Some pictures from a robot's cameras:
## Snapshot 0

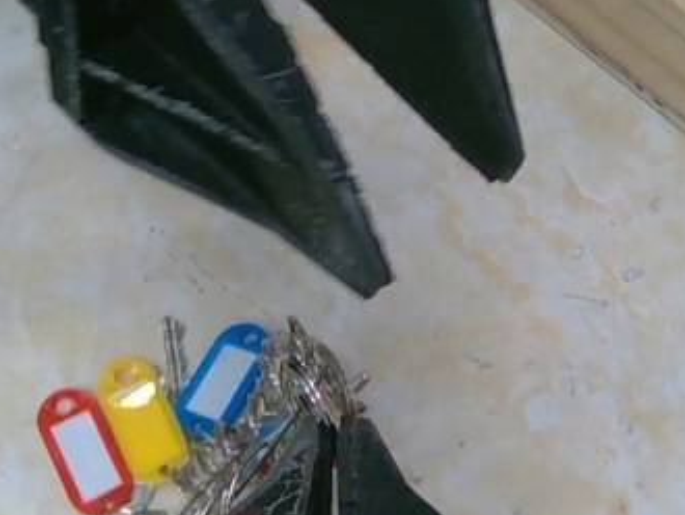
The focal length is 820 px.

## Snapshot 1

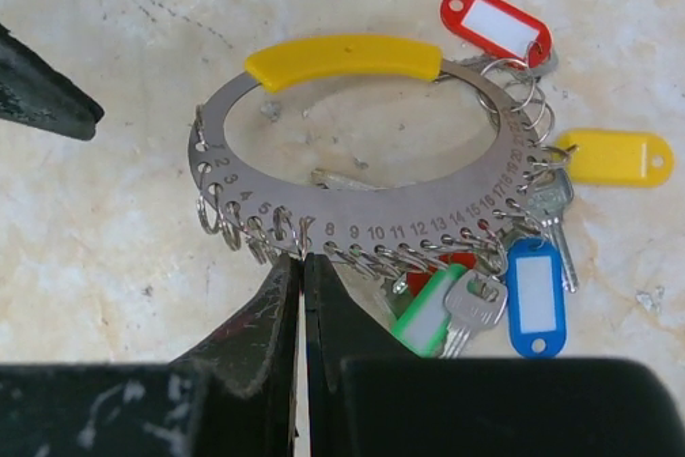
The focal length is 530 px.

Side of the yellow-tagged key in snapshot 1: right.
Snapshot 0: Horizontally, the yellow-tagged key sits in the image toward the left.
